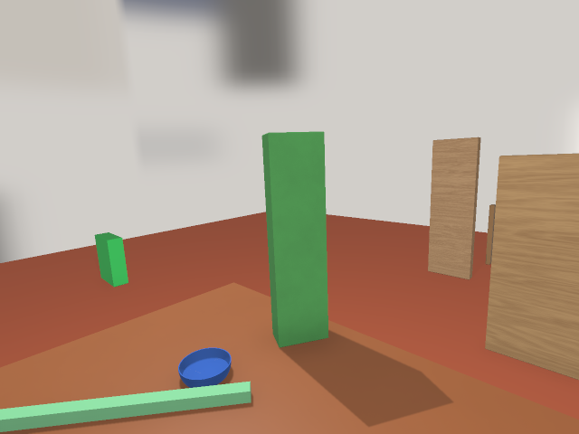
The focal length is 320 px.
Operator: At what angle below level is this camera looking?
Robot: 10°.
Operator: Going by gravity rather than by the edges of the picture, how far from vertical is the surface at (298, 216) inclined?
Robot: 0°.
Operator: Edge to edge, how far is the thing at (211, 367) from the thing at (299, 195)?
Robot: 56 millimetres.
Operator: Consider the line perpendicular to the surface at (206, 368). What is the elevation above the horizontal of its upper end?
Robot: 90°.
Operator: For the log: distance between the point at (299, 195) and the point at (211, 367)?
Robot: 197 millimetres.
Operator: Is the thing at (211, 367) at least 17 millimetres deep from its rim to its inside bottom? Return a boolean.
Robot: False
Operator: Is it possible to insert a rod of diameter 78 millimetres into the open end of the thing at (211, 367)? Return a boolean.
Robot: False
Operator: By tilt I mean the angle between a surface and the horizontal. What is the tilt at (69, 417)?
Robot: 89°.
